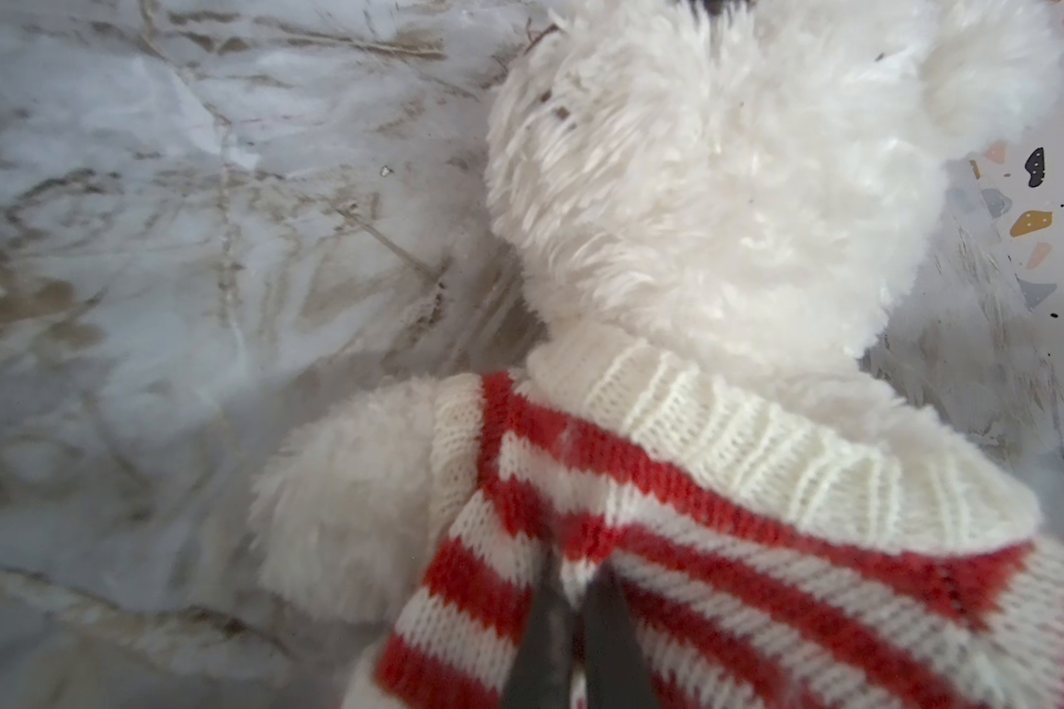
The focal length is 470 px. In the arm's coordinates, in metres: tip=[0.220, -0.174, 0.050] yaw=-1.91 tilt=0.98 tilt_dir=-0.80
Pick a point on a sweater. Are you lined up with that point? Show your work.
Sweater: at (839, 566)
Where the gripper would land, going straight down: (571, 584)
Error right in the picture: about 0.020 m
Error up in the picture: about 0.005 m
Picture right, in the arm's axes = (cos(yaw), sin(yaw)) = (cos(-1.91), sin(-1.91)) = (-0.333, -0.943)
Picture up, in the arm's axes = (-sin(yaw), cos(yaw)) = (0.943, -0.333)
Move = error right * picture right + error up * picture up = 0.020 * (-0.333, -0.943) + 0.005 * (0.943, -0.333) = (-0.002, -0.021) m
Goal = tip + move = (0.220, -0.174) + (-0.002, -0.021) = (0.218, -0.195) m
Length of the move = sqrt((-0.002)^2 + (-0.021)^2) = 0.021 m
Lined up (within 0.02 m)? 0.021 >= 0.02, so no
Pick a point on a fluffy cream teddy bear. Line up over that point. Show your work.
Fluffy cream teddy bear: at (731, 119)
Where the gripper would land, going straight down: (571, 584)
Error right in the picture: about 0.011 m
Error up in the picture: about 0.082 m
Picture right, in the arm's axes = (cos(yaw), sin(yaw)) = (cos(-1.91), sin(-1.91)) = (-0.333, -0.943)
Picture up, in the arm's axes = (-sin(yaw), cos(yaw)) = (0.943, -0.333)
Move = error right * picture right + error up * picture up = 0.011 * (-0.333, -0.943) + 0.082 * (0.943, -0.333) = (0.074, -0.038) m
Goal = tip + move = (0.220, -0.174) + (0.074, -0.038) = (0.294, -0.212) m
Length of the move = sqrt(0.074^2 + (-0.038)^2) = 0.083 m
Lined up already (within 0.02 m)? 0.083 >= 0.02, so no
